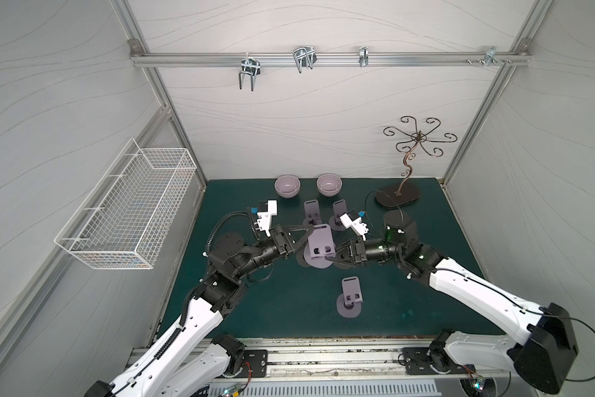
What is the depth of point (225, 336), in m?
0.68
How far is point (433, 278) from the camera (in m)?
0.53
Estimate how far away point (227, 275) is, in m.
0.53
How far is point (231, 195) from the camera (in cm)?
117.6
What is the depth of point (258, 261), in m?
0.56
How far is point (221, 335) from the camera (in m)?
0.68
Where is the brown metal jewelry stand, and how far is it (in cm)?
(392, 196), 116.5 cm
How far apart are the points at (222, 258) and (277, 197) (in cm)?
69.5
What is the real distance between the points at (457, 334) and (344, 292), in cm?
31.9
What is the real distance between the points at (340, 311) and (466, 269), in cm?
45.3
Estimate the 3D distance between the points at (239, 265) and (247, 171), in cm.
78.5
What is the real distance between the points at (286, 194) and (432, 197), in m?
0.67
